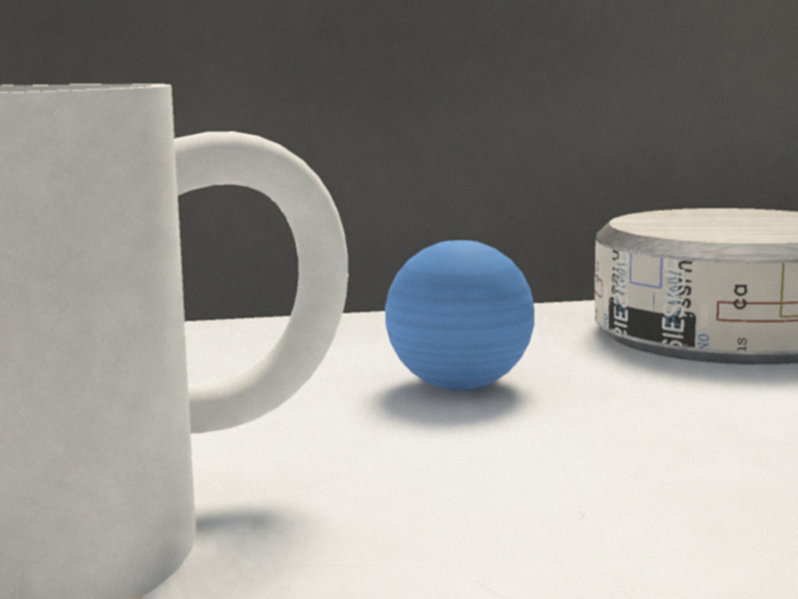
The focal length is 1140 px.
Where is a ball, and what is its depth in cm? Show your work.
Location: (460, 314)
Edge pixels: (385, 315), (534, 315)
Size in the image = 534 - 385 = 149 px
True size: about 3.8 cm
Distance from the camera = focal length * true size / size in the image = 1140 * 3.8 / 149 = 29.1 cm
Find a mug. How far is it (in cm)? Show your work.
Location: (125, 330)
Edge pixels: (174, 137), (174, 572)
Size in the image = 572 - 137 = 435 px
True size: about 7.5 cm
Distance from the camera = focal length * true size / size in the image = 1140 * 7.5 / 435 = 19.7 cm
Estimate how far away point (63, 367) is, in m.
0.171
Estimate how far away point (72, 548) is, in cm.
17.6
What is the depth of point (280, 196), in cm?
22.3
